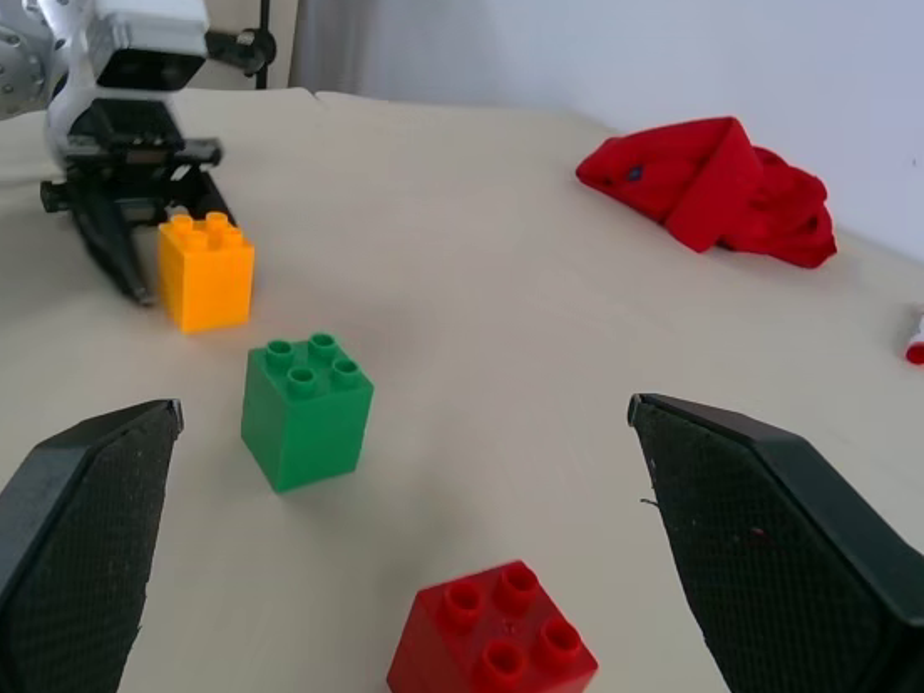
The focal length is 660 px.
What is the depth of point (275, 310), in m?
0.32
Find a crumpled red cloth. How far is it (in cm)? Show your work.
Position in the image: (715, 184)
Edge pixels: (631, 134), (830, 254)
Span in pixels = sqrt((830 - 631)^2 + (254 - 134)^2) = 232 px
Real span ≈ 19.2 cm
Distance from the camera = focal length * real span / span in pixels = 660 * 19.2 / 232 = 54.6 cm
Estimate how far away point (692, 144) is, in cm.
52.9
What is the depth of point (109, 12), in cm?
26.3
